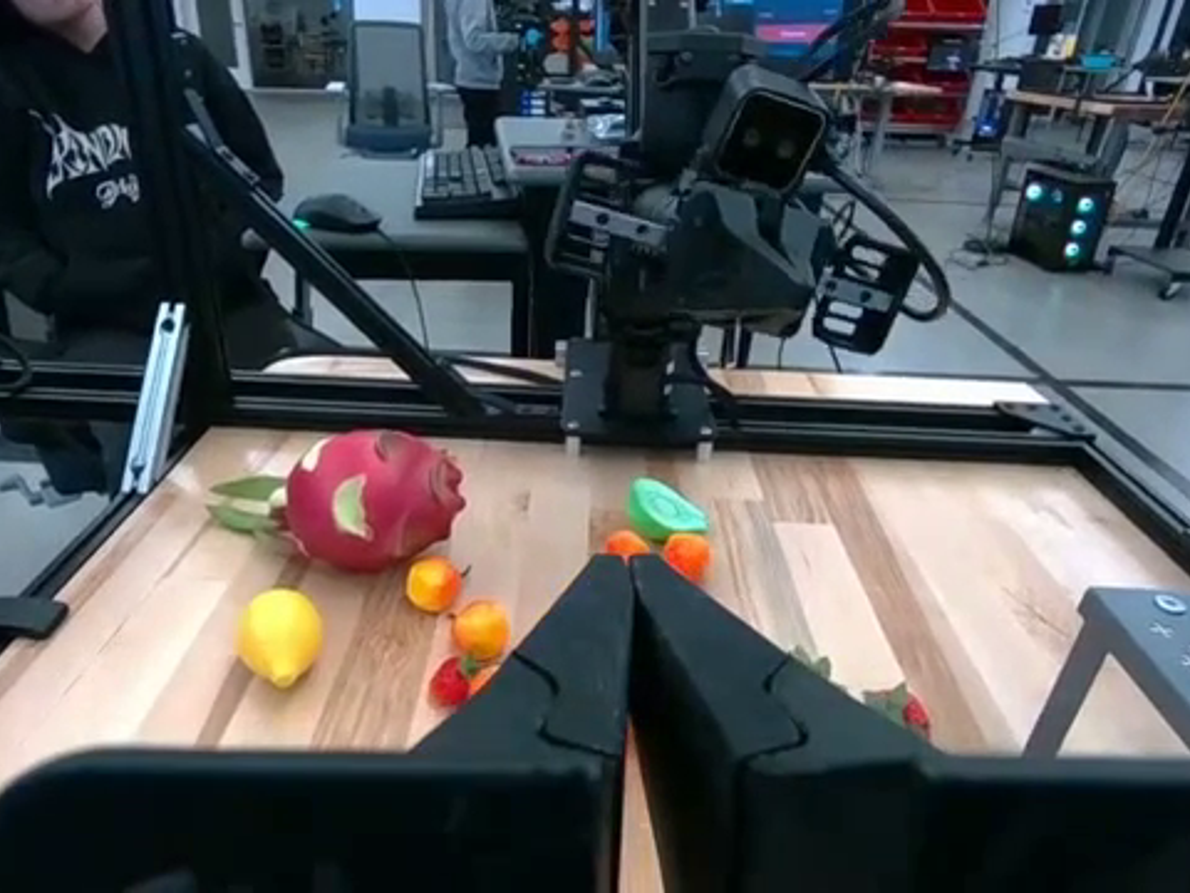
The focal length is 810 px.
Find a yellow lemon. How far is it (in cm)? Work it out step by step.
Pixel: (283, 623)
Opposite edges: (258, 672), (302, 595)
Span in pixels = sqrt((302 - 258)**2 + (672 - 595)**2) = 89 px
Real span ~ 4.4 cm
Depth = focal length * real span / span in pixels = 810 * 4.4 / 89 = 40.0 cm
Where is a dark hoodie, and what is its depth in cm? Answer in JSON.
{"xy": [45, 209], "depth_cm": 110.4}
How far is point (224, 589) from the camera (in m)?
0.492
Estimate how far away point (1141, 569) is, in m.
0.541
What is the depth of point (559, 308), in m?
1.075
